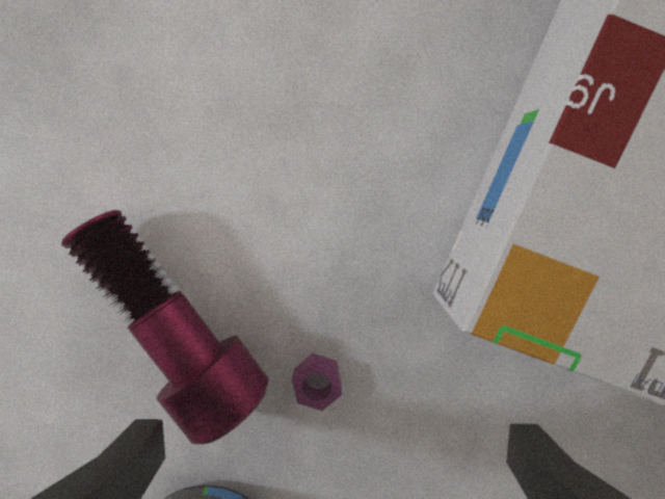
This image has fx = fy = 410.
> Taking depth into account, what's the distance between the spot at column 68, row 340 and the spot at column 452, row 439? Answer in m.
About 0.148 m.
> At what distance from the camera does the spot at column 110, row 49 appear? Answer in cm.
About 13.2 cm.
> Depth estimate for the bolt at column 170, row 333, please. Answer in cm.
About 12.4 cm.
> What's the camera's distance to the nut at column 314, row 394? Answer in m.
About 0.149 m.
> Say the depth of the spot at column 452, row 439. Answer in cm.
About 15.6 cm.
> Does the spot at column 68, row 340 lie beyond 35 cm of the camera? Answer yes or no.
No.
